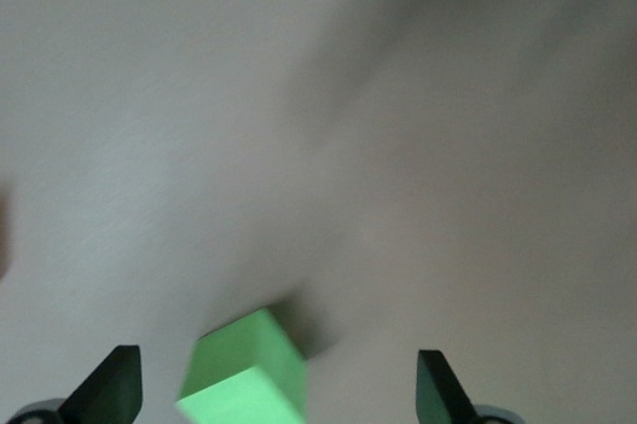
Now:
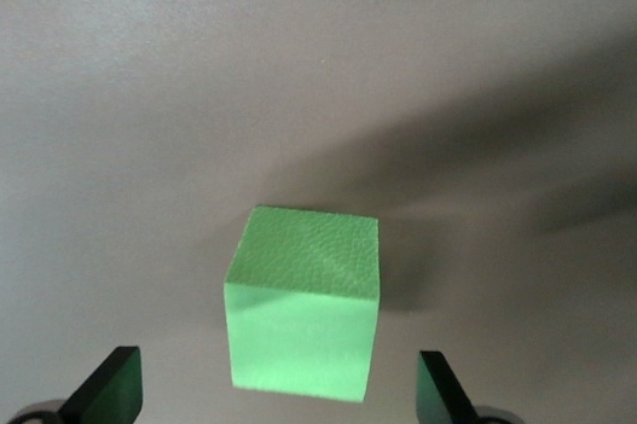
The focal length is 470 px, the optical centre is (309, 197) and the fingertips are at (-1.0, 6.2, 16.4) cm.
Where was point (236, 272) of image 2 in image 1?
[189, 388]
